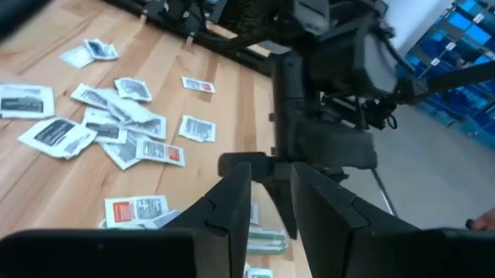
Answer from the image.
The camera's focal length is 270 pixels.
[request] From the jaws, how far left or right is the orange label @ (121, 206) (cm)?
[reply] Roughly 13.7 cm left.
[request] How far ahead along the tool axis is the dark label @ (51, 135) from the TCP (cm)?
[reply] That'd be 17.5 cm.
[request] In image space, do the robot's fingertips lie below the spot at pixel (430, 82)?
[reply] Yes.
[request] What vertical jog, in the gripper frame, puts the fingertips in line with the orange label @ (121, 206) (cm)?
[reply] It's 11.1 cm down.
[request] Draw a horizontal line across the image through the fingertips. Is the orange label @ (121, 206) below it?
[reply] Yes.
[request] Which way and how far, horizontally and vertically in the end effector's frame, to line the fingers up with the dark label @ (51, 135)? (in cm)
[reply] You'd move 22.2 cm left and 5.2 cm down.
